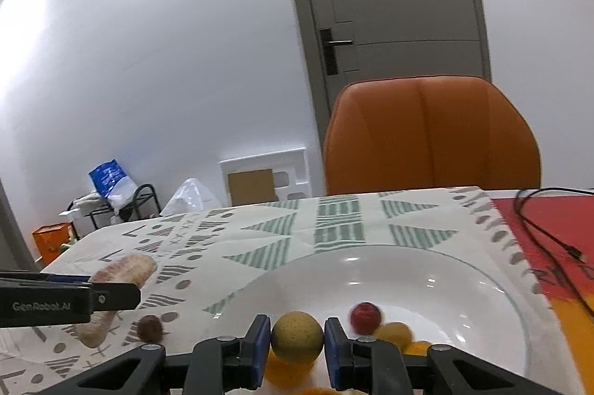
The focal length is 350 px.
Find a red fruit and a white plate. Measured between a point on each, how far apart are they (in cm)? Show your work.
Red fruit: pixel (365, 318), depth ~ 24.1 cm
White plate: pixel (447, 302), depth ~ 23.6 cm
Gap in the image plane ~ 6.3 cm
Depth gap = 24.1 - 23.6 = 0.5 cm
Straight-line distance = sqrt(gap in the image plane**2 + depth gap**2) = sqrt(6.3**2 + 0.5**2) = 6.3 cm
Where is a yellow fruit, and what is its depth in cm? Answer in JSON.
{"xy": [396, 333], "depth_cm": 21.4}
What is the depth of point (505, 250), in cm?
28.2
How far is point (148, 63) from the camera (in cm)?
157.7
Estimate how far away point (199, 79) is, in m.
1.598
